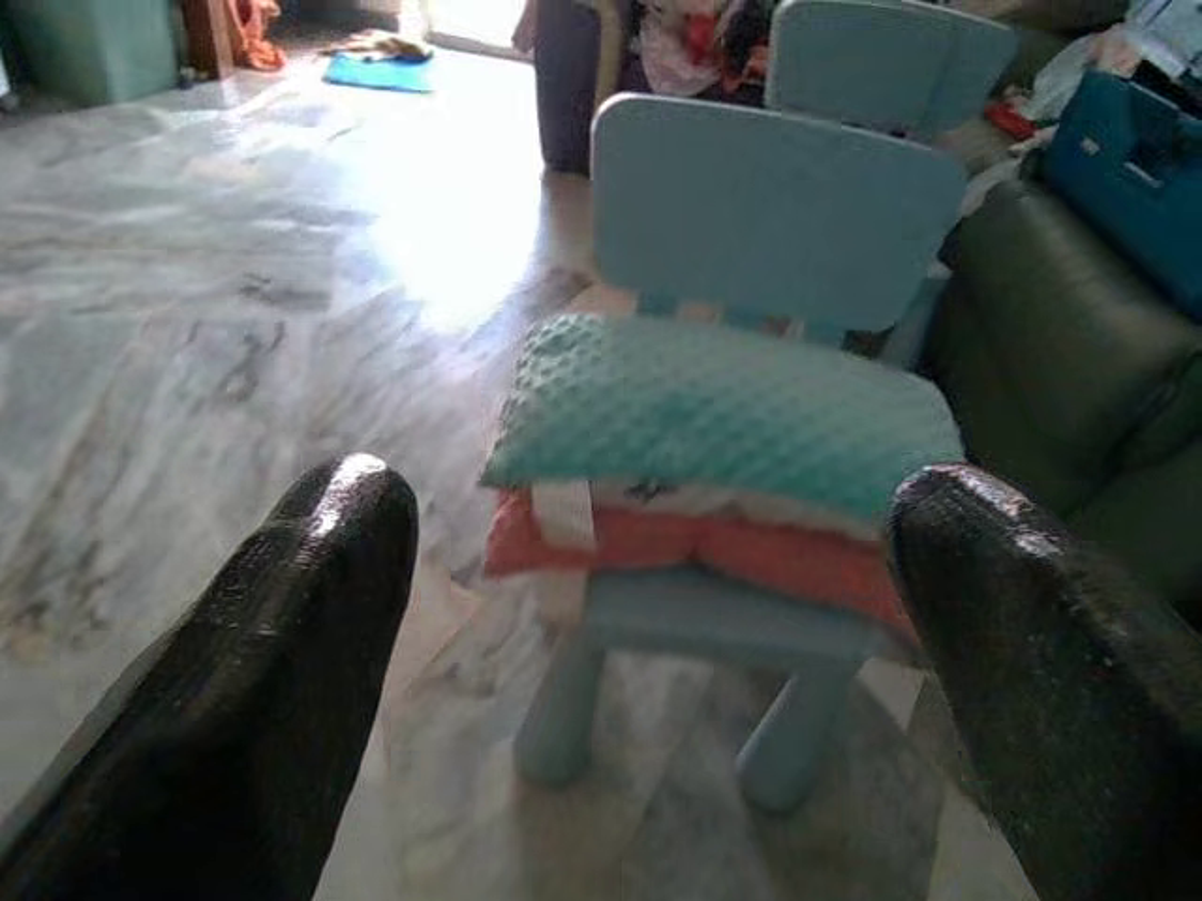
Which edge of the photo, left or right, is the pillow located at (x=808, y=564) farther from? Left.
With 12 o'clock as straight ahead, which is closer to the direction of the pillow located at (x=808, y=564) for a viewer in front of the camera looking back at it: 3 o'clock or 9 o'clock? 9 o'clock.
